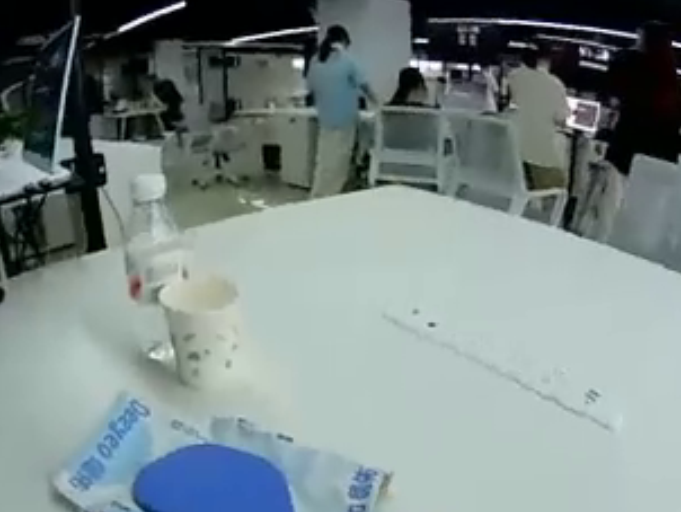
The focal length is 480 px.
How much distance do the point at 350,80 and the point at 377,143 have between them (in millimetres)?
846

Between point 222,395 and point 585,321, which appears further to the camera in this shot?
point 585,321

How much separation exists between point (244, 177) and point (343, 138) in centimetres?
161.3

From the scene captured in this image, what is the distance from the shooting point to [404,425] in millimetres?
365

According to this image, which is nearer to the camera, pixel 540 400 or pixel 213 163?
pixel 540 400

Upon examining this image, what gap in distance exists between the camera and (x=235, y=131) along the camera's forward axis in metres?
4.974

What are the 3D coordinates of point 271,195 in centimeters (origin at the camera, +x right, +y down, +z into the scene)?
(-62.1, -56.8, 436.1)

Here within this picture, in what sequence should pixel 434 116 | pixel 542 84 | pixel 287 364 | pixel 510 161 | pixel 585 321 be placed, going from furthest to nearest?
1. pixel 434 116
2. pixel 542 84
3. pixel 510 161
4. pixel 585 321
5. pixel 287 364

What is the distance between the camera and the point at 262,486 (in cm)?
27.8

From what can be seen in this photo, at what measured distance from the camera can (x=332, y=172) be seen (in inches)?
154.82

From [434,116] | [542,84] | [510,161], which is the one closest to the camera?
[510,161]

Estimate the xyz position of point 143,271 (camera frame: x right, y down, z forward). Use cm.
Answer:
(-17.3, 1.1, 39.6)

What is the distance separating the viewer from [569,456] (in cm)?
33.2

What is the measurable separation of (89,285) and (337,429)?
0.432m

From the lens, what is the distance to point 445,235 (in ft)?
2.807

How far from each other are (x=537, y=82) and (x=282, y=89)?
3650 mm

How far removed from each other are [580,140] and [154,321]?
3317 mm

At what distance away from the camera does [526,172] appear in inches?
106.91

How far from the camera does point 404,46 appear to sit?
592.7 cm

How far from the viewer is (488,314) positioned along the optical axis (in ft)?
1.843

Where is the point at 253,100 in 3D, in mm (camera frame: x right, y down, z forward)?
(-979, -1909, 5516)

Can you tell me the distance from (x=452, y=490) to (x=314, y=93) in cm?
388.2

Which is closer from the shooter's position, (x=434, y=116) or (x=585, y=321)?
(x=585, y=321)
